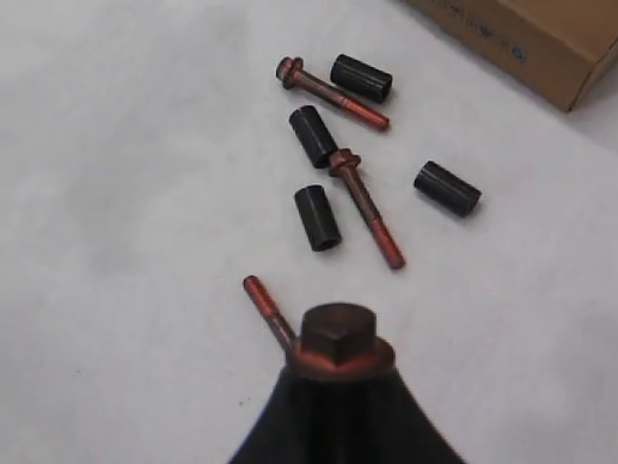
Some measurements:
what's the real distance the point at <289, 237> to the clamped bolt @ <346, 336>
Answer in inches. Answer: 9.4in
What's the depth of the clamped bolt @ <346, 336> in this frame (inches)? Answer: 3.8in
From this vantage point, how far off is the point at <378, 182> (inches)? Answer: 13.2in
the camera and the point at <126, 165> less than 30in apart? Answer yes or no. Answer: yes
Which of the point at <48, 23> and the point at <289, 237> is at the front, depth-wise? Answer: the point at <289, 237>
